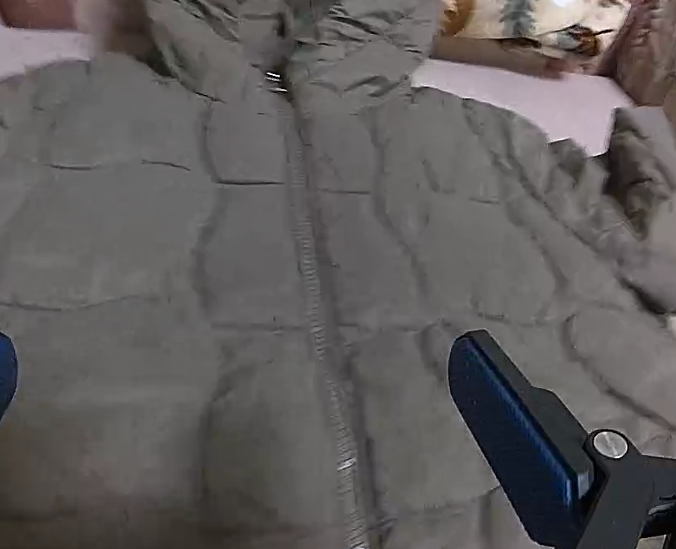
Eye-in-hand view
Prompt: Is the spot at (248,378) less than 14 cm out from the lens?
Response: no

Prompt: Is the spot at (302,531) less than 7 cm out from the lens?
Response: no

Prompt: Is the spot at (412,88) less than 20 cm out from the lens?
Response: no

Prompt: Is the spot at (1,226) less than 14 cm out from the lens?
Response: no

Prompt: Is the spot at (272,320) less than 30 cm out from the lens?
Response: yes

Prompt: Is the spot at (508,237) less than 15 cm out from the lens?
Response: no

